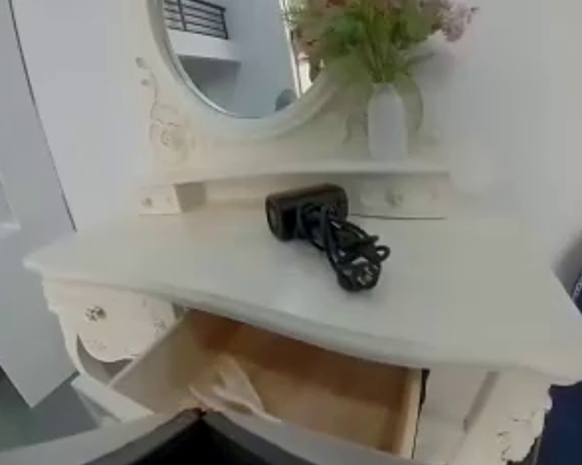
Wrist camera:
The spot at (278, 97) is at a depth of 63.7 centimetres.
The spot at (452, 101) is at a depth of 52.6 centimetres.
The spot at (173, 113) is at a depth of 70.5 centimetres.
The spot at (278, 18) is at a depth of 57.0 centimetres.
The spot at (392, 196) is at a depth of 52.7 centimetres.
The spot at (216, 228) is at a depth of 59.4 centimetres.
